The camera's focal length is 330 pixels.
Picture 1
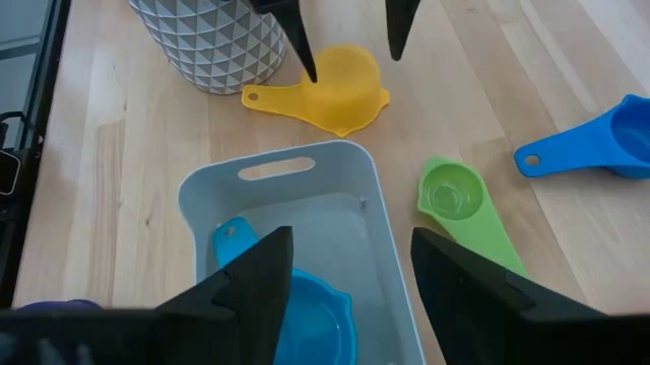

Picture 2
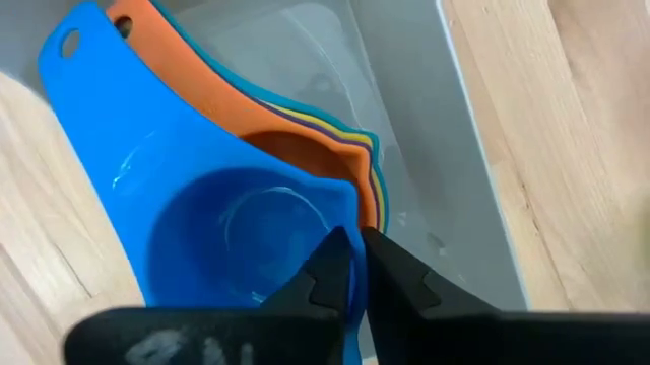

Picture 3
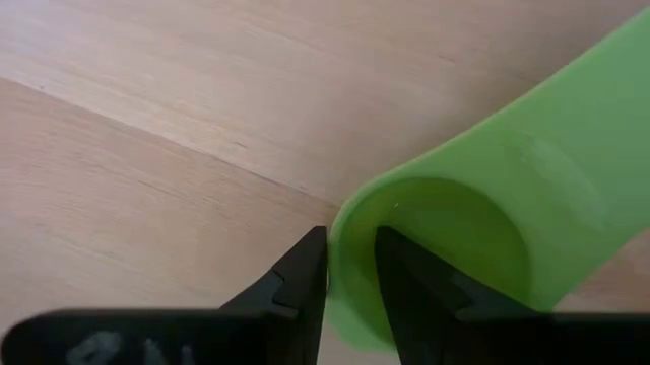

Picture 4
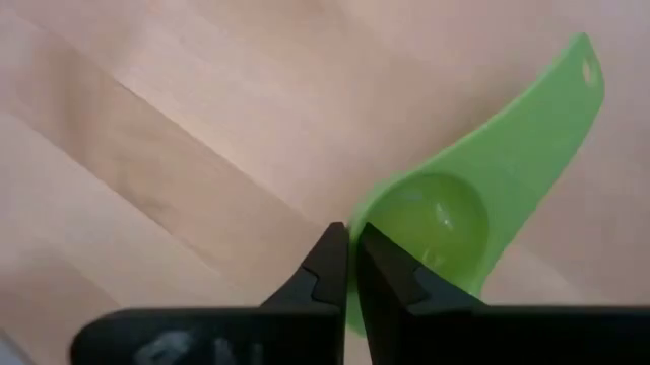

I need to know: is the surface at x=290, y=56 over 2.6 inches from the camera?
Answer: yes
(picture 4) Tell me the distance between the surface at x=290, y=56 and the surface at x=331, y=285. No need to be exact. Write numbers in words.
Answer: five inches
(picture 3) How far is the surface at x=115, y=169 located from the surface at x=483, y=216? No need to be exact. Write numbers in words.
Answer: five inches
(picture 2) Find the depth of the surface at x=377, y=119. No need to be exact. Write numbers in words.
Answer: seven inches
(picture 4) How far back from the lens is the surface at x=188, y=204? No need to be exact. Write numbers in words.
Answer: six inches
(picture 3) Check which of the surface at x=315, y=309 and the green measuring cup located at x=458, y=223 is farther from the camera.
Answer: the green measuring cup located at x=458, y=223
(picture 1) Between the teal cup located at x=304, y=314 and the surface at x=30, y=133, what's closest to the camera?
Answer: the teal cup located at x=304, y=314
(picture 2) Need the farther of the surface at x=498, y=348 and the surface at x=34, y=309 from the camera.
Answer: the surface at x=34, y=309
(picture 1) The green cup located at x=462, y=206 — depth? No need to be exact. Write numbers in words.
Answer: eleven inches
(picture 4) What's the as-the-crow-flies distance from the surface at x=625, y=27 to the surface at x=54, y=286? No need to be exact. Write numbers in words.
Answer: twelve inches
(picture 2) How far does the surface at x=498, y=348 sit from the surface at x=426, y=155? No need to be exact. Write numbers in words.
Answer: six inches
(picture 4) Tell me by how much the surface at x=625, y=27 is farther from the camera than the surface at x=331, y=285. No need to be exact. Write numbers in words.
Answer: three inches
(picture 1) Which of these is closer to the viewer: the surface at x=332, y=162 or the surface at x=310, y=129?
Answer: the surface at x=332, y=162
